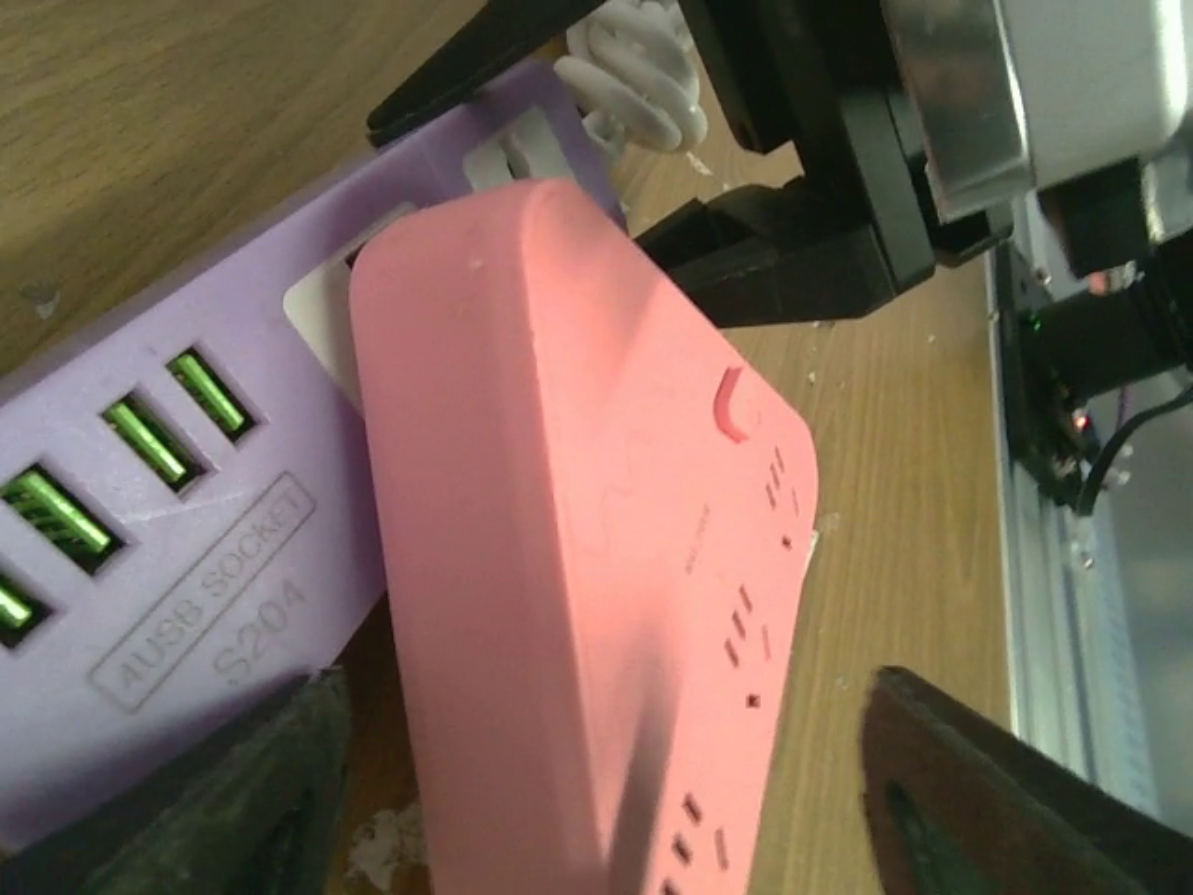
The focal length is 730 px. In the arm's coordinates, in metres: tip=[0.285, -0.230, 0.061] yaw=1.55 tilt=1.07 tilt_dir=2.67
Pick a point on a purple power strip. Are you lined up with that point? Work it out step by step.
Purple power strip: pixel (243, 578)
Where the gripper would land if lowered vertically: (599, 717)
Error right in the picture ≈ -0.043 m
Error up in the picture ≈ 0.014 m
Picture right, in the arm's axes = (cos(yaw), sin(yaw)) = (cos(1.55), sin(1.55)) = (0.021, 1.000)
Picture up, in the arm's axes = (-sin(yaw), cos(yaw)) = (-1.000, 0.021)
Move = error right × picture right + error up × picture up = -0.043 × (0.021, 1.000) + 0.014 × (-1.000, 0.021) = (-0.015, -0.043) m
Goal = tip + move = (0.285, -0.230) + (-0.015, -0.043) = (0.270, -0.273) m
Length of the move = √((-0.015)² + (-0.043)²) = 0.046 m
Lined up (within 0.02 m)? 0.046 ≥ 0.02, so no
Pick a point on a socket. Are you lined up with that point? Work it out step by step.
Socket: pixel (599, 567)
Where the gripper would land if lowered vertically: (599, 717)
Error right in the picture ≈ -0.006 m
Error up in the picture ≈ 0.017 m
Picture right, in the arm's axes = (cos(yaw), sin(yaw)) = (cos(1.55), sin(1.55)) = (0.021, 1.000)
Picture up, in the arm's axes = (-sin(yaw), cos(yaw)) = (-1.000, 0.021)
Move = error right × picture right + error up × picture up = -0.006 × (0.021, 1.000) + 0.017 × (-1.000, 0.021) = (-0.017, -0.006) m
Goal = tip + move = (0.285, -0.230) + (-0.017, -0.006) = (0.268, -0.236) m
Length of the move = √((-0.017)² + (-0.006)²) = 0.018 m
Lined up (within 0.02 m)? 0.018 < 0.02, so yes
